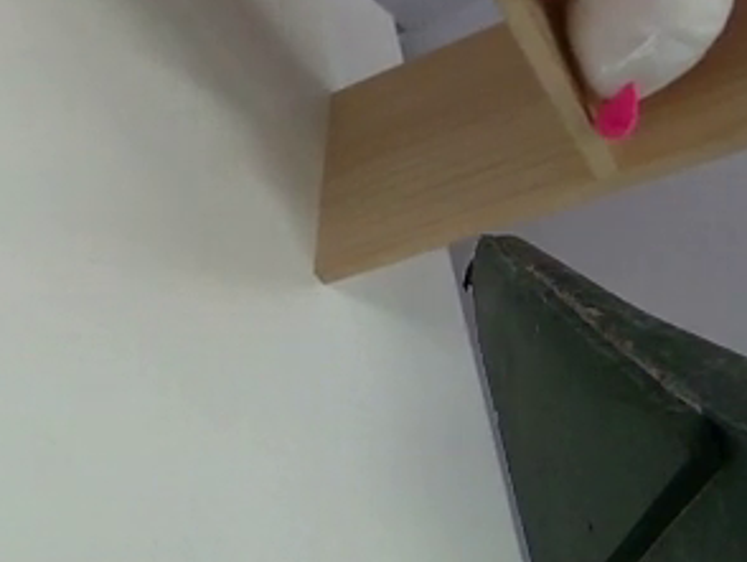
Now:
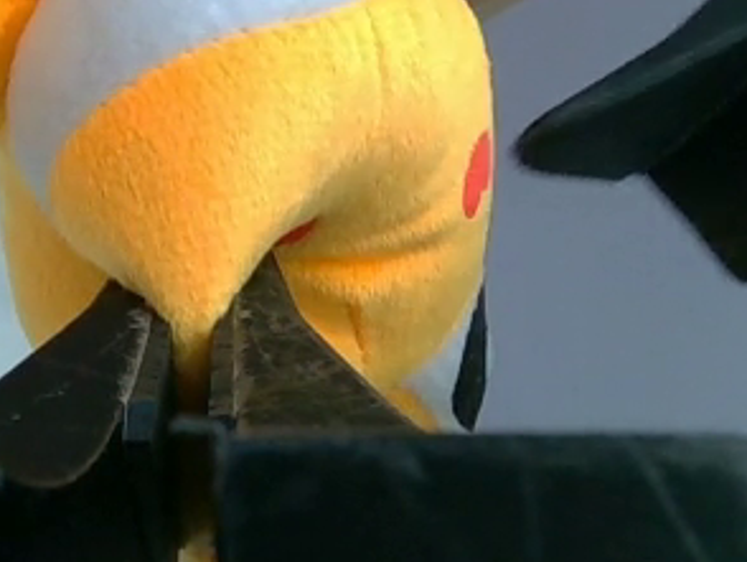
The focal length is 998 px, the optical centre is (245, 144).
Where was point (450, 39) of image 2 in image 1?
moved
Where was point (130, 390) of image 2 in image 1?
on the gripper
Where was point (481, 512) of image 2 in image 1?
on the gripper
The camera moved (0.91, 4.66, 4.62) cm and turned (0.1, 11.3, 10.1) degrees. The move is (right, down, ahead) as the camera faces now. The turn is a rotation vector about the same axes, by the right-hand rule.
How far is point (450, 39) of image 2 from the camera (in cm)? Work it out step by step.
Match in image 1: it moved, so can't triangulate
Depth by eye ≈ 13.8 cm
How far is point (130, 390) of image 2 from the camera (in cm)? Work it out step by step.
Match in image 1: it moves with the camera, so can't triangulate
Depth by eye ≈ 8.7 cm
